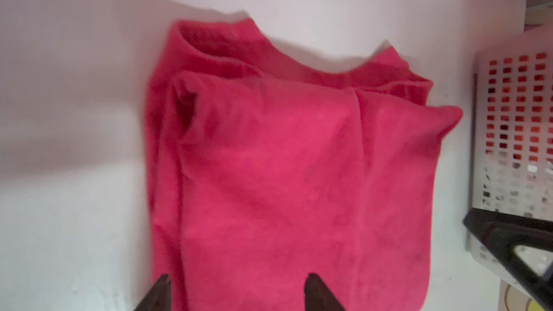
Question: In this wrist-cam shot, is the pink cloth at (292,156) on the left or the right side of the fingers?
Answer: Right.

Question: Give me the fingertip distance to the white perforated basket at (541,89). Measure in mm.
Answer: Around 382 mm.

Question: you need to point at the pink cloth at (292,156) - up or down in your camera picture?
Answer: Up.

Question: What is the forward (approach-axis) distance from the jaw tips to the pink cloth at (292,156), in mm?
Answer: Around 69 mm.

